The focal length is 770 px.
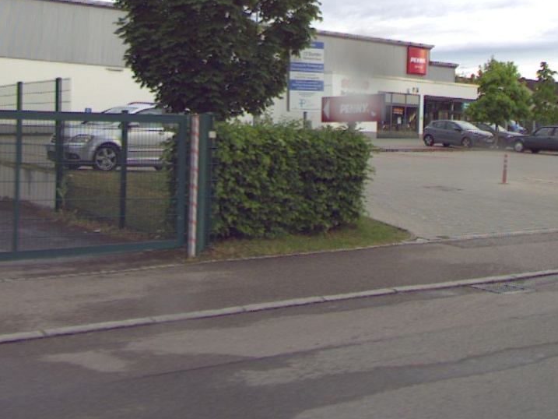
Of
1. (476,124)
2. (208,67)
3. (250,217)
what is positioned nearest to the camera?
(250,217)

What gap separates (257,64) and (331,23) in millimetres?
46130

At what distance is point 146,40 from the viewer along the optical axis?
40.0 ft

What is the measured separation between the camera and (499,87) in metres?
40.6

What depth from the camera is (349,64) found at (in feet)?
192

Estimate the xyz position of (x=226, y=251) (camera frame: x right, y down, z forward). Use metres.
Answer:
(-0.66, 0.49, 9.57)

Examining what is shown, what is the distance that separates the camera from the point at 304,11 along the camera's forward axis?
13.0 meters

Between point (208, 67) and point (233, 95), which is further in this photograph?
point (233, 95)

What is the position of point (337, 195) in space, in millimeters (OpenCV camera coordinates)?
(867, -217, 11914)

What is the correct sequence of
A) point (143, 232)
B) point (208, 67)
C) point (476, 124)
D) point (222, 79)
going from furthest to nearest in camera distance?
point (476, 124) > point (222, 79) > point (208, 67) > point (143, 232)

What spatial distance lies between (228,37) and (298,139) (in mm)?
2180

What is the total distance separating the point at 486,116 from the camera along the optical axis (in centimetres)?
4098

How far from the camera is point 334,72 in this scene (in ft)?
166

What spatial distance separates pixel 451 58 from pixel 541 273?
5765cm

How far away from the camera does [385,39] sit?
60587mm

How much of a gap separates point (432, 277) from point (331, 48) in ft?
163

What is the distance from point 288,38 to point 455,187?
646 centimetres

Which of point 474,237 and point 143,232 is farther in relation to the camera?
point 474,237

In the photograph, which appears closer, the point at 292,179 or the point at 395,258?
the point at 395,258

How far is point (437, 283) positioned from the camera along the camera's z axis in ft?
28.7

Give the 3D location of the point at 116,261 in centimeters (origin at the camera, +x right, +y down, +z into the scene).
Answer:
(-187, 57, 874)

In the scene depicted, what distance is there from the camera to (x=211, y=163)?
397 inches

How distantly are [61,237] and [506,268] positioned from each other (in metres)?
5.32
